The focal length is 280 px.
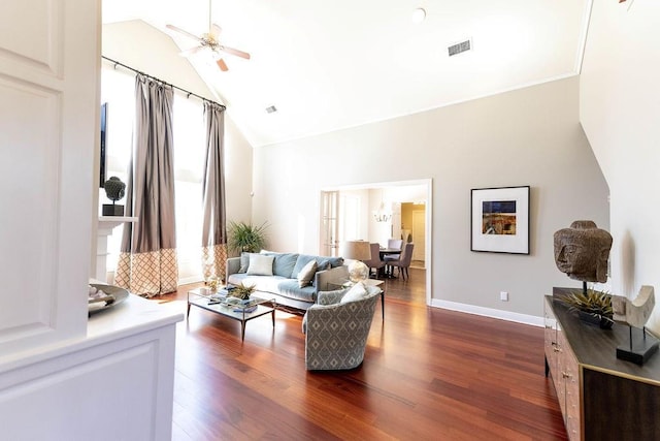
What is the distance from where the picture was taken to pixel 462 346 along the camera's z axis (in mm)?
3176

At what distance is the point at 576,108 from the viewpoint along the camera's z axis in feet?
11.9

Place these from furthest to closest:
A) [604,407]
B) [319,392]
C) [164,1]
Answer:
[164,1], [319,392], [604,407]

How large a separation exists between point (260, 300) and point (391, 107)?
389 cm

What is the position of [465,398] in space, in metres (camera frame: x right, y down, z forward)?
(1.09, 1.42, 2.24)

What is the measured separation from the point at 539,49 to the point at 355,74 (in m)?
2.50

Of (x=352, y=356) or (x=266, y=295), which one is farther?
(x=266, y=295)

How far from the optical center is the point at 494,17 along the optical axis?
10.9 feet

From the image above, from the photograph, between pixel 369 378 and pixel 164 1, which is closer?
pixel 369 378

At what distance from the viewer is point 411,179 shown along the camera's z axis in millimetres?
4938

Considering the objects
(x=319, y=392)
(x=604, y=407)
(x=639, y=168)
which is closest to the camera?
(x=604, y=407)

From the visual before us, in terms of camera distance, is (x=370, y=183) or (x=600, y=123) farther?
(x=370, y=183)

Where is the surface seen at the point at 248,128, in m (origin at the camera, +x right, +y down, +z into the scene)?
(-2.03, -2.28, 6.95)

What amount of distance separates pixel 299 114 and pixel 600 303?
215 inches

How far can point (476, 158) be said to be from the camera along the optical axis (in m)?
4.33

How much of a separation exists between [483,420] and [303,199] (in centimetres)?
508

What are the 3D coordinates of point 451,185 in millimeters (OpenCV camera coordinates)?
(1972, -571, 4559)

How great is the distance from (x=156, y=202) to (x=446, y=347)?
518 centimetres

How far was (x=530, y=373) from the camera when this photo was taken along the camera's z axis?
8.60 feet

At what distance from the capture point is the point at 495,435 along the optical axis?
1865mm

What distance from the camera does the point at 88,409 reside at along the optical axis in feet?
2.98

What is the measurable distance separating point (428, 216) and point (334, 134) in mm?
2600

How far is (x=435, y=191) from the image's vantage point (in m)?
4.71
